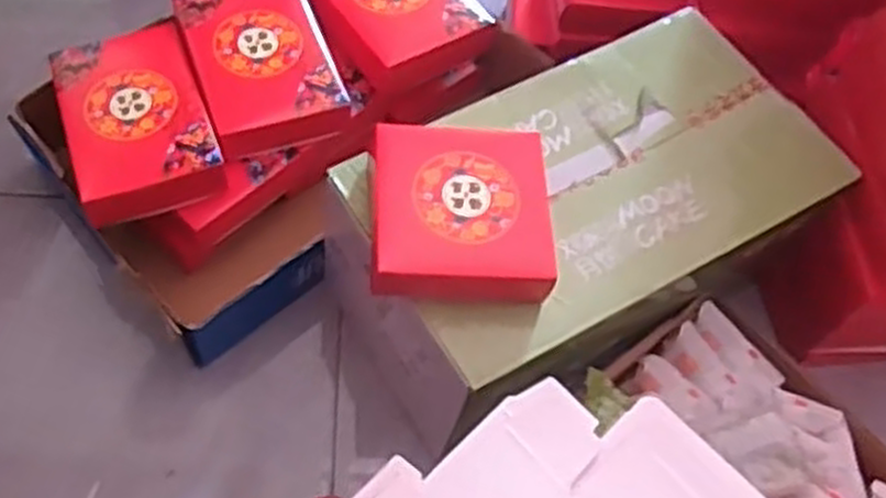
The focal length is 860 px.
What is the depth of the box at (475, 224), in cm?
66.2
